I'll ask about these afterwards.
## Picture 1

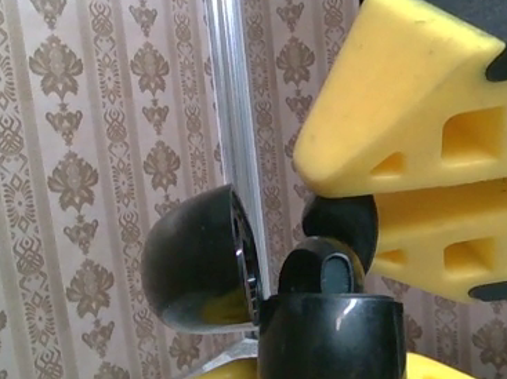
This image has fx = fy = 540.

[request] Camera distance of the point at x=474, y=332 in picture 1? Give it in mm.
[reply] 701 millimeters
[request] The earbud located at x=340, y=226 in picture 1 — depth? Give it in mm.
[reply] 93 millimeters
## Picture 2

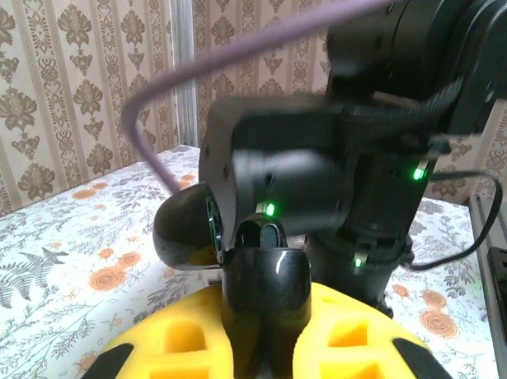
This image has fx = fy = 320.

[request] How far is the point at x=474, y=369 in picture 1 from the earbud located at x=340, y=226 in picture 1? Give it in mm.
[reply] 724 millimeters
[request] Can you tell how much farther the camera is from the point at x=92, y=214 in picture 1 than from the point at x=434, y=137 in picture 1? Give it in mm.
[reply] 613 millimeters
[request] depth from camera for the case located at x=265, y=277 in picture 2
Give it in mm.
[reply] 66 millimeters
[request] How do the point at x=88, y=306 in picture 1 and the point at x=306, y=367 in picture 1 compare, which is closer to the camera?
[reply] The point at x=306, y=367 in picture 1
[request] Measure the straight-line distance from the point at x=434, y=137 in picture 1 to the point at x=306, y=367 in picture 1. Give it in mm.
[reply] 41 millimeters
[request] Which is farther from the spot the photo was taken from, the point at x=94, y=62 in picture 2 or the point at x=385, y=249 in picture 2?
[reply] The point at x=94, y=62 in picture 2
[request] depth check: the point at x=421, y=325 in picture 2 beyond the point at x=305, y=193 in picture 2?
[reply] Yes
